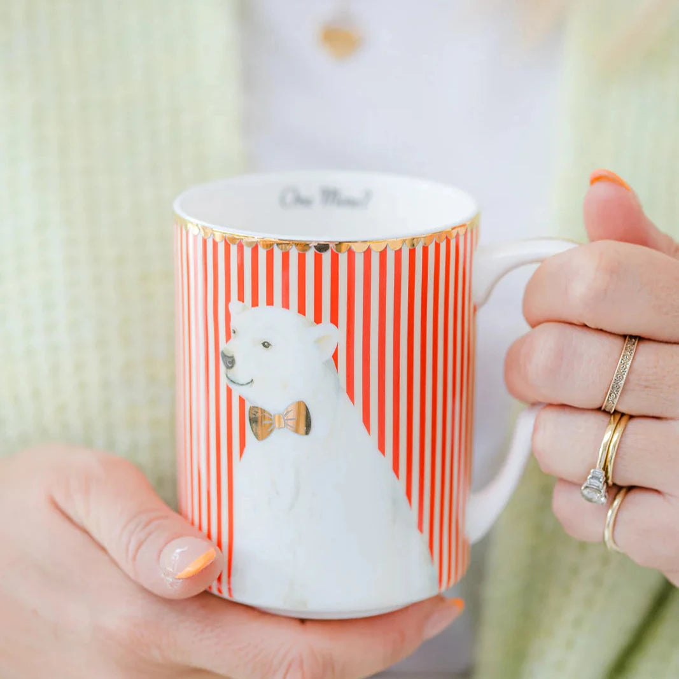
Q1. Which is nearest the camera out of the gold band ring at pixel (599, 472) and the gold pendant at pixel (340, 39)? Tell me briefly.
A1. That's the gold band ring.

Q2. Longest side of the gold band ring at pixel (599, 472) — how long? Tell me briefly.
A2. 0.024 metres or so.

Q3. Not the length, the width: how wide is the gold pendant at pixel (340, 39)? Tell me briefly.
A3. The gold pendant at pixel (340, 39): about 0.013 metres.

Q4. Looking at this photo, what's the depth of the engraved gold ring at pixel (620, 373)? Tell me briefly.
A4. It's 0.288 metres away.

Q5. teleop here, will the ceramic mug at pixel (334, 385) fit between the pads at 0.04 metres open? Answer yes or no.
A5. no

